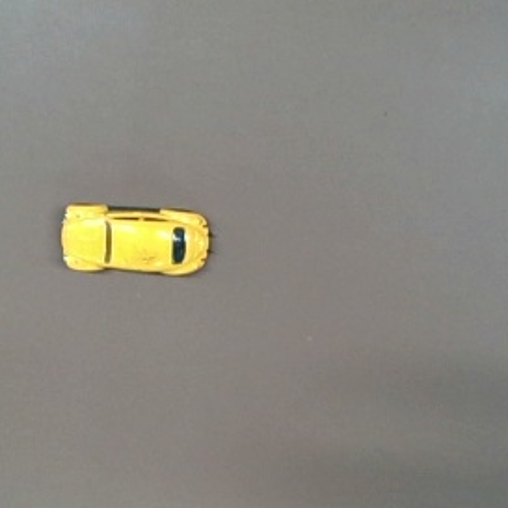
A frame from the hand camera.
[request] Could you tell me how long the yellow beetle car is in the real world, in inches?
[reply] 4.1
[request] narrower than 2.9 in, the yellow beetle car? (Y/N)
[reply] Y
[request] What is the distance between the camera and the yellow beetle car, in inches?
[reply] 19.9
